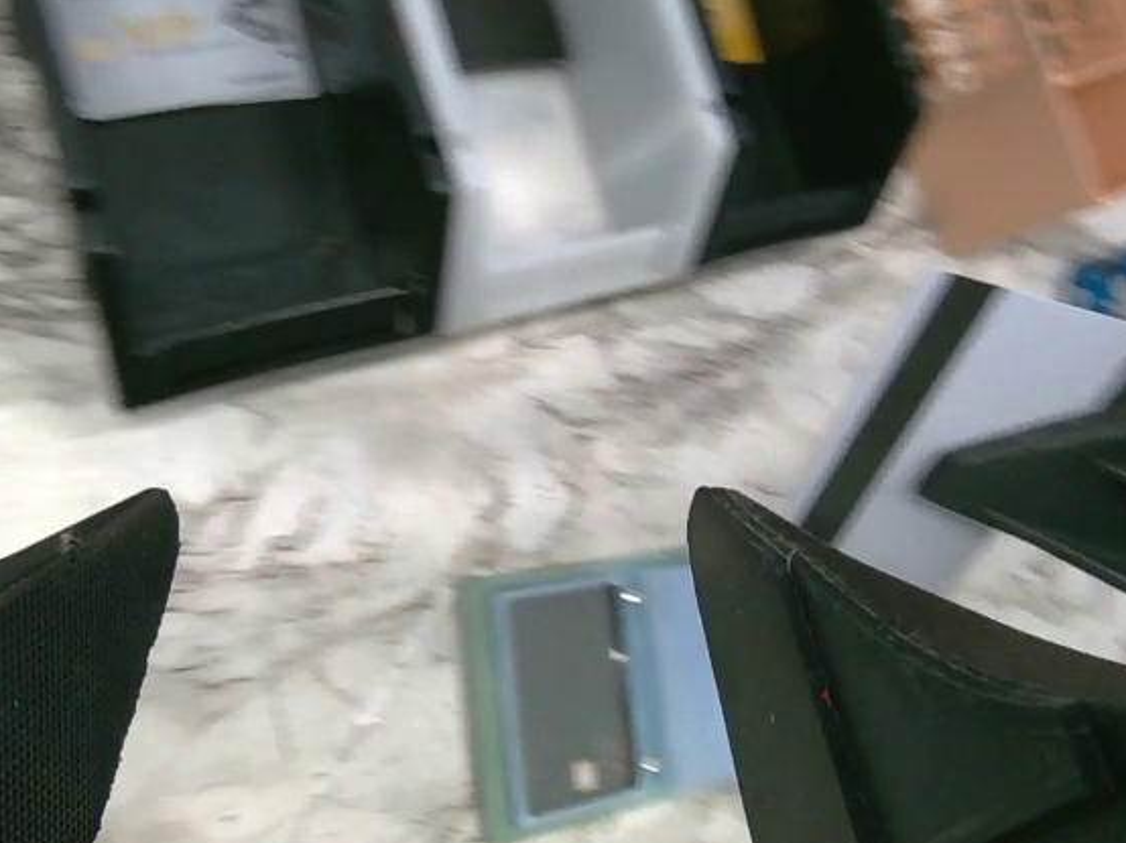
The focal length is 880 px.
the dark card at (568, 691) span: 9 cm
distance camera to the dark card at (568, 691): 36 cm
